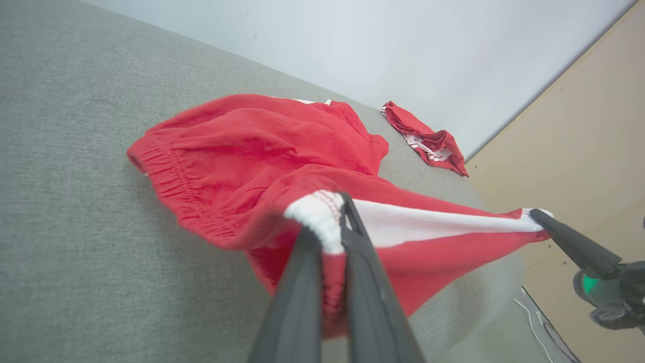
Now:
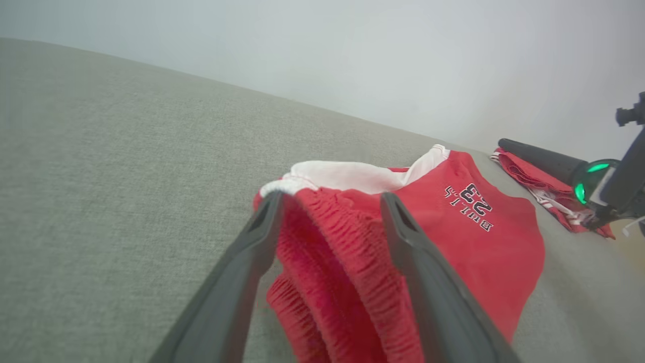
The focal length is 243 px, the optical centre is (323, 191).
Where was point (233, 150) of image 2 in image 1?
[106, 60]
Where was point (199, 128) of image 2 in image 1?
[70, 39]
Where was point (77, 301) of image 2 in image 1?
out of view
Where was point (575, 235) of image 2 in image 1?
[431, 167]
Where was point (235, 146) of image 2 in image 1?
[108, 57]
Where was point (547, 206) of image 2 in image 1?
[413, 147]
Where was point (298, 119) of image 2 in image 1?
[186, 49]
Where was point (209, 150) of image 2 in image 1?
[80, 57]
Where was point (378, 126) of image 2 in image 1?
[273, 70]
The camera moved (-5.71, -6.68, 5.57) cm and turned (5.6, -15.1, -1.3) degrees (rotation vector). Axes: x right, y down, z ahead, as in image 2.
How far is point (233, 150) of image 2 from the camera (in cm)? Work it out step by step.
Same point in image 1: (106, 60)
Lens distortion: too large to triangulate
Estimated depth ≈ 22.0 cm
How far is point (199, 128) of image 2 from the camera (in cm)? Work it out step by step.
Same point in image 1: (70, 39)
Lens distortion: too large to triangulate
Estimated depth ≈ 22.8 cm
